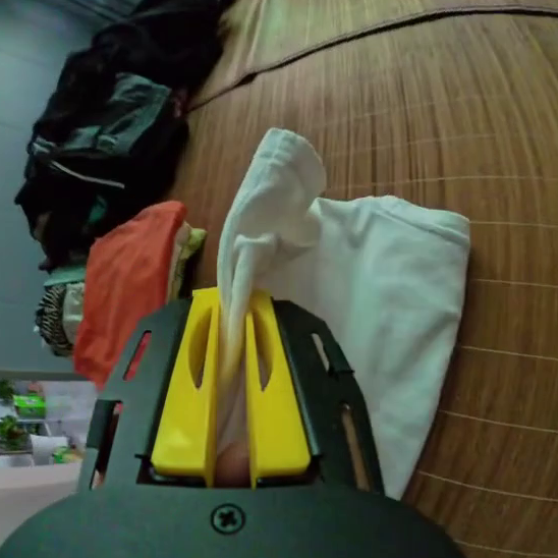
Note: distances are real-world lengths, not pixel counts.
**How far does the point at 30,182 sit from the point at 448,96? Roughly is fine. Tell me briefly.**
About 108 cm, straight-line.

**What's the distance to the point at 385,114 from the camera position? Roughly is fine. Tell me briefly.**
Approximately 35 cm.

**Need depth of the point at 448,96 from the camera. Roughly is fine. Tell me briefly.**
30 cm.

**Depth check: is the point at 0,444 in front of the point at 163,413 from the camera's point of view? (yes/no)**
no

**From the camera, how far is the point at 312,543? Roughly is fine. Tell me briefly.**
Its depth is about 4 cm.

